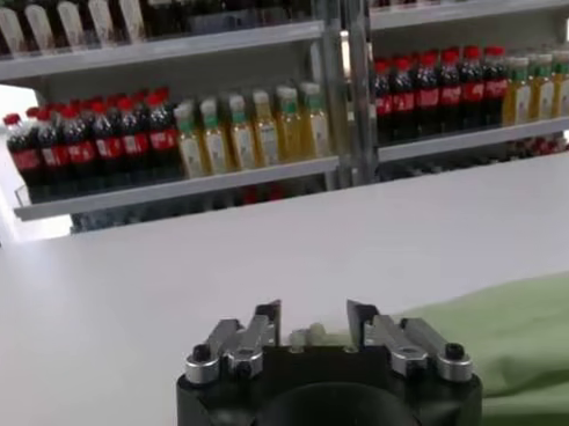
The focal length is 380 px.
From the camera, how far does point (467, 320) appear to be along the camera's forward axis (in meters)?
0.26

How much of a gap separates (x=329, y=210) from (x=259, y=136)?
623 millimetres

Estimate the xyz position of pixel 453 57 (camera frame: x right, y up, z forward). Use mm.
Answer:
(484, 445, 1085)

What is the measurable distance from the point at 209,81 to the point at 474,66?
84.0cm

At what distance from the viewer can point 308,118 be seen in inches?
42.35

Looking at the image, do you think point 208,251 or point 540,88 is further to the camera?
point 540,88

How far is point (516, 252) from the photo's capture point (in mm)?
344

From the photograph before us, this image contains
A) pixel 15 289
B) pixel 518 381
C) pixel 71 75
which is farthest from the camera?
pixel 71 75

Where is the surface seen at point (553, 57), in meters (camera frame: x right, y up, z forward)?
(0.800, 0.463, 1.118)

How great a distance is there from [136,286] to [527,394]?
33.1cm

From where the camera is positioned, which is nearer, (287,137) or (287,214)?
(287,214)

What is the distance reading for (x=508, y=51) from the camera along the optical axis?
1.38 m

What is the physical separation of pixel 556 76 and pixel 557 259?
1.08 metres

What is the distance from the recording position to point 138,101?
1.04 meters

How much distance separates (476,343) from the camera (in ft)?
0.79

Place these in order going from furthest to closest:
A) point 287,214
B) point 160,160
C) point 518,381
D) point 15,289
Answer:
point 160,160, point 287,214, point 15,289, point 518,381

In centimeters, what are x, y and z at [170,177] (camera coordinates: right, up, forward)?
(-31.8, 9.8, 107.9)

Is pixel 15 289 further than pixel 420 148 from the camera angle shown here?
No

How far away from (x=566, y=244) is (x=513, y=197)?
0.422 feet

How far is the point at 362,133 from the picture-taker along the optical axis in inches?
38.45

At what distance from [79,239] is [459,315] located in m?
0.47

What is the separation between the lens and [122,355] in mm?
282

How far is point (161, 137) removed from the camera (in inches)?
40.87
